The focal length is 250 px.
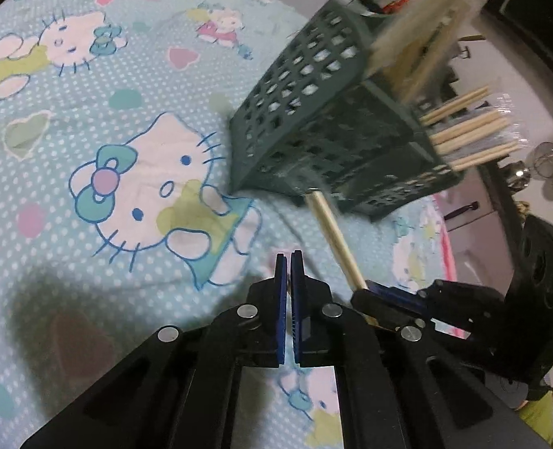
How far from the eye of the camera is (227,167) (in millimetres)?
162

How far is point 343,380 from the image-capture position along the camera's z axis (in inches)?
2.28

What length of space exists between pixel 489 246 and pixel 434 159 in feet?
1.580

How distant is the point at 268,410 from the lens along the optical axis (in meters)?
0.118

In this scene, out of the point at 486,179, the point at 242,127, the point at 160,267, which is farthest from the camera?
the point at 486,179

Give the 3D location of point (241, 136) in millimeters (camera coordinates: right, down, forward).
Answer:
(-24, -59, 160)

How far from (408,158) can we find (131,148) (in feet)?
0.576

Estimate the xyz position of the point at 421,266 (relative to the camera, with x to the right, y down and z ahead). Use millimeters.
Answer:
(200, 61, 303)

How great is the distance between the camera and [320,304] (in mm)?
89

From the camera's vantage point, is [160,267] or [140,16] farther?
[140,16]

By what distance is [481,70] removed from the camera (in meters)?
0.790

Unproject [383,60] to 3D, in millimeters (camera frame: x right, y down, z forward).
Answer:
(42, -63, 75)

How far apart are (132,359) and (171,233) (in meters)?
0.076

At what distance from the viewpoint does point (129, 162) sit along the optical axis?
0.120 m

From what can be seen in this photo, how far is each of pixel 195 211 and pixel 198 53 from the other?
155 mm

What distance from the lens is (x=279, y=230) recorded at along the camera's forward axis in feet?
0.558

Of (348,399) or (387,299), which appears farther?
(387,299)

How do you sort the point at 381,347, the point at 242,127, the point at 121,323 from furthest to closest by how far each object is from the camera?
the point at 242,127
the point at 121,323
the point at 381,347

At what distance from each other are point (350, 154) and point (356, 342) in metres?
0.107

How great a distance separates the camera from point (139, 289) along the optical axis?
10.4cm

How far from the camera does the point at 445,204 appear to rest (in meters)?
0.537

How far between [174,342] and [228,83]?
202 mm

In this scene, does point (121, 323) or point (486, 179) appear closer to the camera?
point (121, 323)
